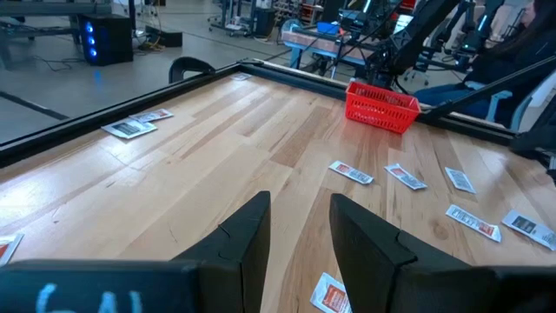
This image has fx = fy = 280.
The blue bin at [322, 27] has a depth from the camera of 184 cm.
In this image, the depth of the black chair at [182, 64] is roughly 63 cm.
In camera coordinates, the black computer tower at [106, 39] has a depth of 277 cm.
